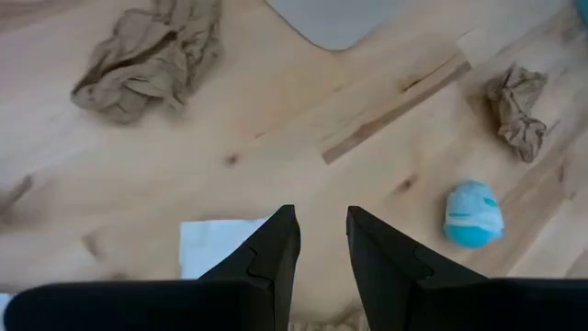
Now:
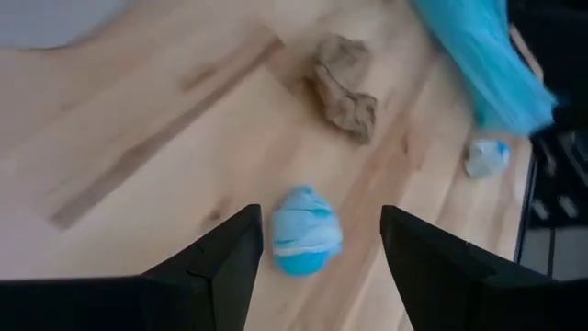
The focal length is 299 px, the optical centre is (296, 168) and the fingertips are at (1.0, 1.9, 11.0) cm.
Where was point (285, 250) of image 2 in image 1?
[461, 221]
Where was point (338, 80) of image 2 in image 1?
[518, 103]
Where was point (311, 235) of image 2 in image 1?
[483, 215]
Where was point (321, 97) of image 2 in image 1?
[498, 115]
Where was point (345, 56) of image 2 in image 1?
[525, 84]
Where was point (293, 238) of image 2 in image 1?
[469, 213]
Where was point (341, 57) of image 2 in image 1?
[520, 84]
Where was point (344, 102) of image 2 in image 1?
[517, 122]
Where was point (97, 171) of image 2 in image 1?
[346, 133]
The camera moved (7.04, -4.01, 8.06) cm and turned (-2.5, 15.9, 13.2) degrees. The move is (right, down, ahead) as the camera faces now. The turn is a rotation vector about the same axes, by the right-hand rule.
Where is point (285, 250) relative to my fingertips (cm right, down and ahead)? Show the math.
In image 1: (461, 221)
Lens distortion: small
With the camera's turn undone = (461, 221) rotated by (2.5, -15.9, -13.2) degrees = (370, 177)
Parallax in x = 370 − 285 = 85 px
Pixels from centre = 370 − 296 = 74 px
Depth = (focal length × move right − pixels from centre × move ahead) ÷ parallax = (299 × 7.04 − 74 × 8.06) ÷ 85 = (2104.96 − 596.44) ÷ 85 = 1508.52 ÷ 85 = 17.7 cm
Right of the camera = (x − centre x) × depth ÷ focal length = (285 − 296) × 17.7 ÷ 299 = -0.7 cm
Down from the camera = (y − centre y) × depth ÷ focal length = (250 − 168) × 17.7 ÷ 299 = 4.9 cm
Offset = (right, down, depth) − fingertips = (-0.7, 4.9, 17.7) − (1.0, 1.9, 11.0) = (-1.7, 3.0, 6.7) cm
Between the fingers? no
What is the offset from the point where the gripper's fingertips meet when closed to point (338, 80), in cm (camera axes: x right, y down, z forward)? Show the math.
In image 1: (518, 103)
Lens distortion: small
With the camera's turn undone = (518, 103) rotated by (2.5, -15.9, -13.2) degrees = (393, 65)
Parallax in x = 393 − 338 = 55 px
Pixels from centre = 393 − 296 = 97 px
Depth = (focal length × move right − pixels from centre × move ahead) ÷ parallax = (299 × 7.04 − 97 × 8.06) ÷ 55 = (2104.96 − 781.82) ÷ 55 = 1323.14 ÷ 55 = 24.1 cm
Right of the camera = (x − centre x) × depth ÷ focal length = (338 − 296) × 24.1 ÷ 299 = 3.4 cm
Down from the camera = (y − centre y) × depth ÷ focal length = (80 − 168) × 24.1 ÷ 299 = -7.1 cm
Offset = (right, down, depth) − fingertips = (3.4, -7.1, 24.1) − (1.0, 1.9, 11.0) = (2.4, -9.0, 13.1) cm
Between the fingers? no
